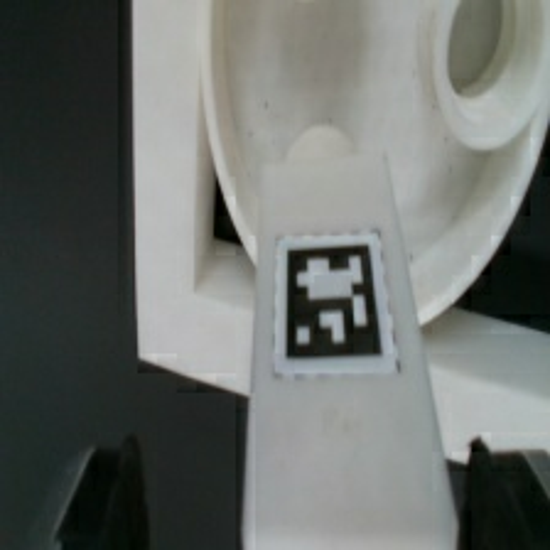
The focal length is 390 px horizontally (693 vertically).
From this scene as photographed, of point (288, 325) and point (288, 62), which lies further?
point (288, 62)

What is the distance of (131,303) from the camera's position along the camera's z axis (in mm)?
170

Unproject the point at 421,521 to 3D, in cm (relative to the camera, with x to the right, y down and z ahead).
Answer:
(2.5, 2.5, 6.8)

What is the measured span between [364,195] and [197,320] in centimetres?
6.4

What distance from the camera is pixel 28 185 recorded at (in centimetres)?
16.1

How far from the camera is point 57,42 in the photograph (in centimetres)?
14.7

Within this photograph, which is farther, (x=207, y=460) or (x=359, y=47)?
(x=207, y=460)

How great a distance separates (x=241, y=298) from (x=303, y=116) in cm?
4.3

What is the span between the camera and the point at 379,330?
0.287ft

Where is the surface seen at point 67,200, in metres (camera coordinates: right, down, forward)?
(-0.087, -0.016, 0.161)

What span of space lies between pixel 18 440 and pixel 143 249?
0.373 ft

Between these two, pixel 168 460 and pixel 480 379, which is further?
pixel 168 460

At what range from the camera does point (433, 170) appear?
0.468ft

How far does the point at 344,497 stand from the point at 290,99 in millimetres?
90

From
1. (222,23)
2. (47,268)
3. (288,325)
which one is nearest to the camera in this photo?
(288,325)

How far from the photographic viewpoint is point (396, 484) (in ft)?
0.233

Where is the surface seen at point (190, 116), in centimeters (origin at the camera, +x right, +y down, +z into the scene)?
(-2.8, -2.7, 12.1)

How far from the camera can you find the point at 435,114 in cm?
13.8

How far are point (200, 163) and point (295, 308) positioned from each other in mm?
52

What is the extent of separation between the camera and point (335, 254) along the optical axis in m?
0.099

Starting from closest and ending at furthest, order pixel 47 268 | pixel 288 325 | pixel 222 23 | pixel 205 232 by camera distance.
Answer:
1. pixel 288 325
2. pixel 222 23
3. pixel 205 232
4. pixel 47 268

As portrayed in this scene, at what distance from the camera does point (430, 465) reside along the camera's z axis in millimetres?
72
